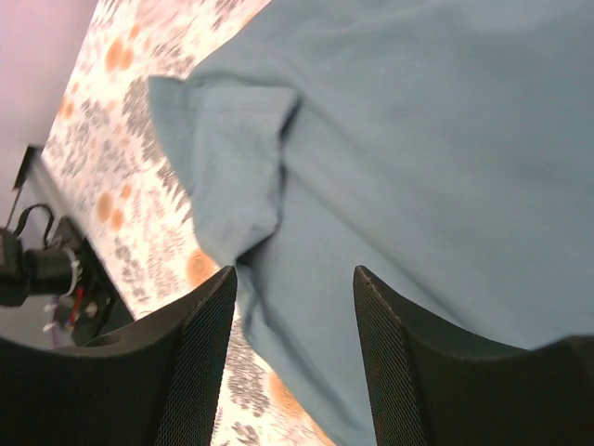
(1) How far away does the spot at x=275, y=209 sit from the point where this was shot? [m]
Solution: 0.313 m
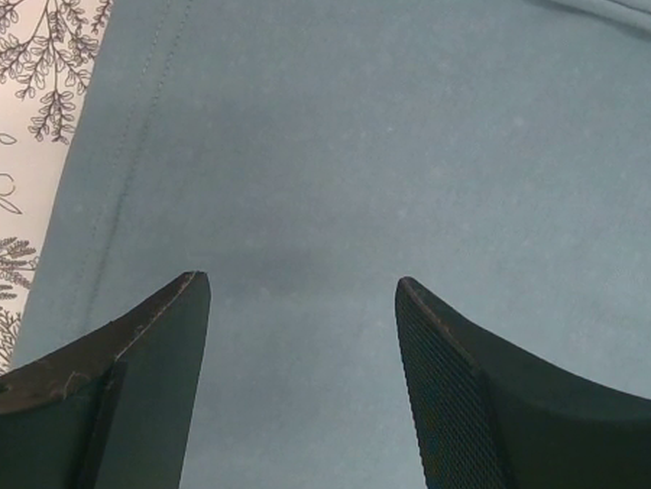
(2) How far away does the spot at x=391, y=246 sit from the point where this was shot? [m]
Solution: 0.207 m
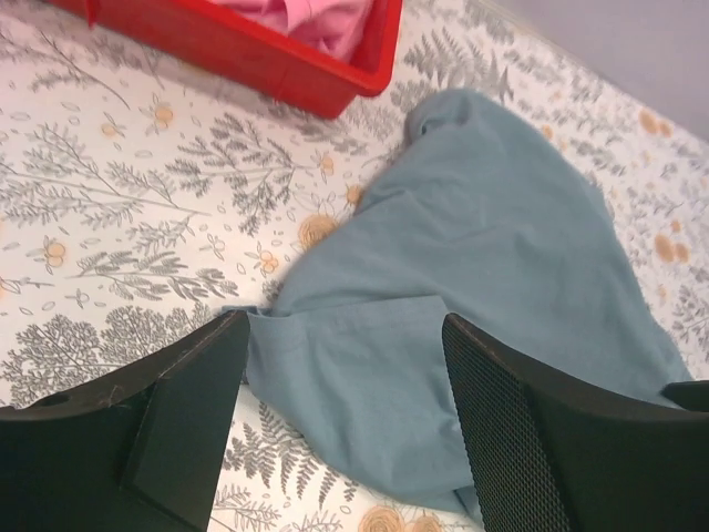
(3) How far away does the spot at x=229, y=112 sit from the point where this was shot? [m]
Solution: 0.361 m
